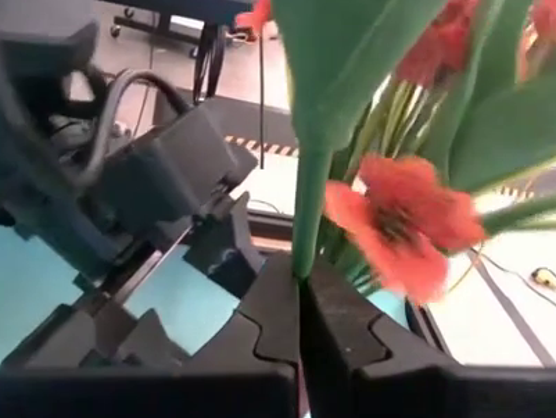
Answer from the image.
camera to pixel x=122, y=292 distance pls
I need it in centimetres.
20.2 centimetres
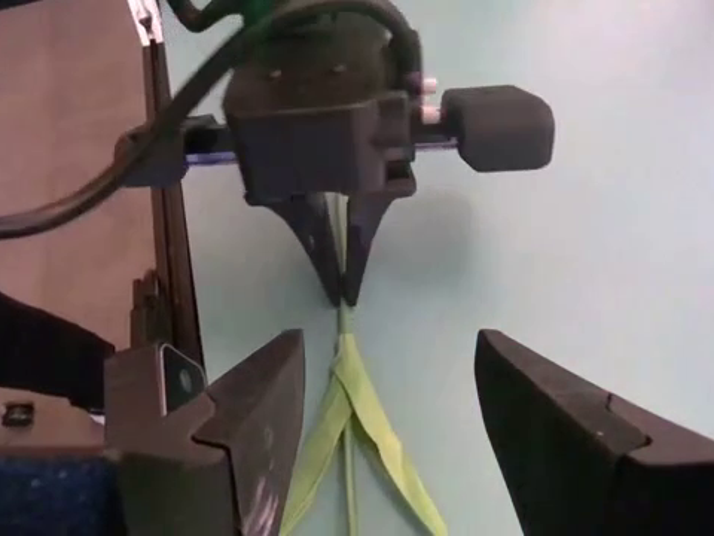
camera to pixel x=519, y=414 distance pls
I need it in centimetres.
8.4 centimetres
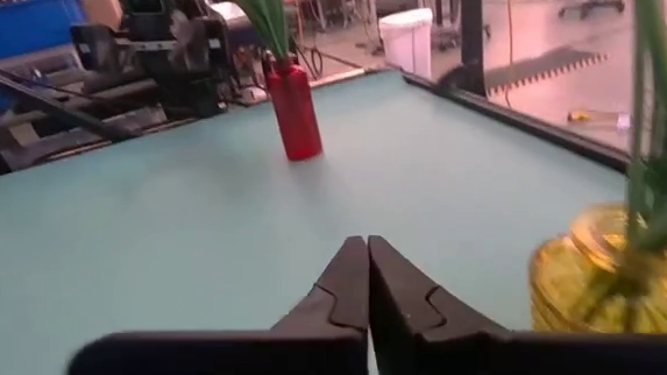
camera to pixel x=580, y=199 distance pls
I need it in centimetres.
32.6 centimetres
